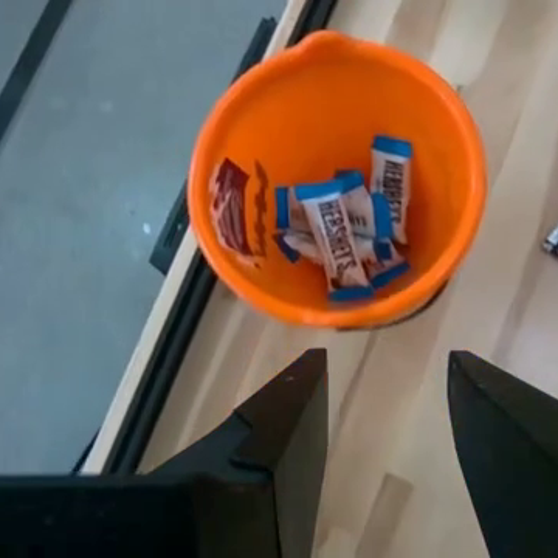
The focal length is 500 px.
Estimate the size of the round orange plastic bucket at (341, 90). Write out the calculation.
True size ≈ 16.8 cm
Edge pixels: (198, 138), (475, 230)
Size in the image = √((475 - 198)² + (230 - 138)²) = 292 px
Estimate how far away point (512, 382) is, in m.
0.087
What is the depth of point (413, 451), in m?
0.387
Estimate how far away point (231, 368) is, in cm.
41.1
